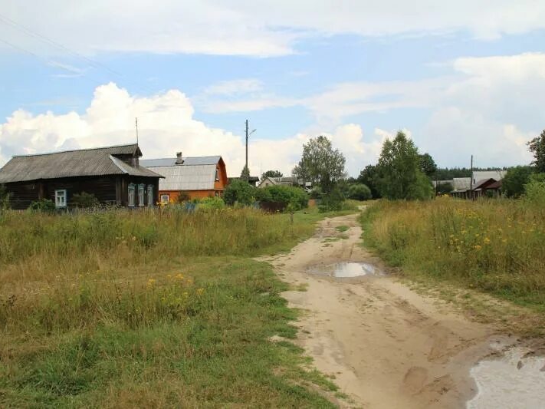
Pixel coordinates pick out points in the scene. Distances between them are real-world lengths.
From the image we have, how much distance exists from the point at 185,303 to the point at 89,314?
1.30m

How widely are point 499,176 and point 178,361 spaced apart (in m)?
83.1

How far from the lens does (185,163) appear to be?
52.8m

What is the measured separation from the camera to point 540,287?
7.35m

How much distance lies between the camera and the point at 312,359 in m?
4.99

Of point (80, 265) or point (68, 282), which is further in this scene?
point (80, 265)

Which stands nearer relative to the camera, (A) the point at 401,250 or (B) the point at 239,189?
(A) the point at 401,250

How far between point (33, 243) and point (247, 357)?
9115 mm

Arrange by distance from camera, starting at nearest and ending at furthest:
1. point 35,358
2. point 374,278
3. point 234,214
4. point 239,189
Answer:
point 35,358
point 374,278
point 234,214
point 239,189

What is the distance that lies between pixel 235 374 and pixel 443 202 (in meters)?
17.5

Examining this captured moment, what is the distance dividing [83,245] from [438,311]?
925cm

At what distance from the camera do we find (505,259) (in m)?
8.73

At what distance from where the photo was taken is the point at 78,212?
16508 millimetres

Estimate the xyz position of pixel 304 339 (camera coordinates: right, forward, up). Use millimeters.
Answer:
(406, 5691, -1702)

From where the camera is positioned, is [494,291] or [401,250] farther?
[401,250]

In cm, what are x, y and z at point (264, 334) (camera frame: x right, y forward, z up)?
(-10, 570, -165)

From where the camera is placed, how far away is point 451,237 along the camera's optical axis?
10.3 metres

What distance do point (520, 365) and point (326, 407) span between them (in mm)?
2459

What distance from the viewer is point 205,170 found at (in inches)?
1998

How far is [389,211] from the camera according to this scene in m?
23.0

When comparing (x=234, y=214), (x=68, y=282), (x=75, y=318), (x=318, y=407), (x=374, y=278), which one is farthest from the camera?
(x=234, y=214)

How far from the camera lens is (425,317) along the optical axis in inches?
267

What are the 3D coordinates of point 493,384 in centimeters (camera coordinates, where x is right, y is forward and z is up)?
(219, 449, -179)
